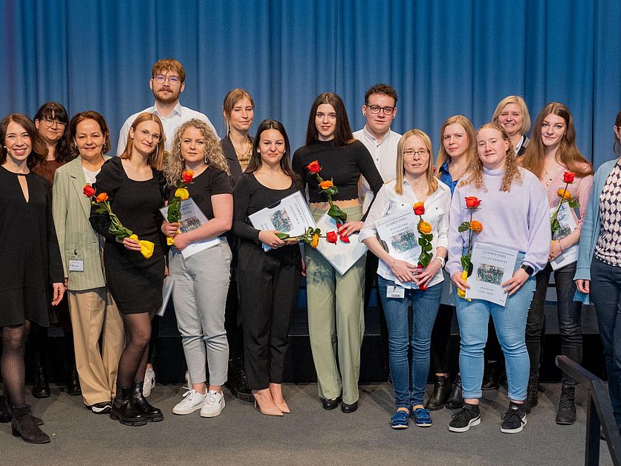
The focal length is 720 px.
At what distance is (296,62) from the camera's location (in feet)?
19.7

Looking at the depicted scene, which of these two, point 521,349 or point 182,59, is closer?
point 521,349

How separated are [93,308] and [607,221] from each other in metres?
2.60

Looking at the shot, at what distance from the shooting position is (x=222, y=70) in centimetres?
596

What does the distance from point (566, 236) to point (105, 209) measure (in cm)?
234

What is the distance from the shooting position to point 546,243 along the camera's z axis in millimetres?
3506

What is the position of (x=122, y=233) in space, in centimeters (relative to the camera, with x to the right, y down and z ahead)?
(-91, 0, 346)

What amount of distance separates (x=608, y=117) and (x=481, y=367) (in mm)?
3509

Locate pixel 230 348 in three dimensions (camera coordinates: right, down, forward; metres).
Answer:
(-0.48, 0.69, 4.30)

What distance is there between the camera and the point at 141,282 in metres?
3.66

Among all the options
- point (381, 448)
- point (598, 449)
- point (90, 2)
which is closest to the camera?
point (598, 449)

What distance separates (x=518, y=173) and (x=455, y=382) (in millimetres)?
1316

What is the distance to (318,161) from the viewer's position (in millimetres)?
3904

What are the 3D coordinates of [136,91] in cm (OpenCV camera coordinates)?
(-144, -117, 593)

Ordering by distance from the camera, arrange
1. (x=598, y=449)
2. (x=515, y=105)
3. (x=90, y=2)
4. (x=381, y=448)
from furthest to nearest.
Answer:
1. (x=90, y=2)
2. (x=515, y=105)
3. (x=381, y=448)
4. (x=598, y=449)

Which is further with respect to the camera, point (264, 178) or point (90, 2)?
point (90, 2)

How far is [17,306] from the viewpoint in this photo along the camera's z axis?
11.2 ft

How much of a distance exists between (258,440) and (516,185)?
1.76m

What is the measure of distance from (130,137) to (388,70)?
3.05 meters

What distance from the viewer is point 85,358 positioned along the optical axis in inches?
152

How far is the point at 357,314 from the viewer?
3896 mm

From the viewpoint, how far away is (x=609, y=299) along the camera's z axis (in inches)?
134

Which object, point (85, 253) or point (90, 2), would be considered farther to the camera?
point (90, 2)
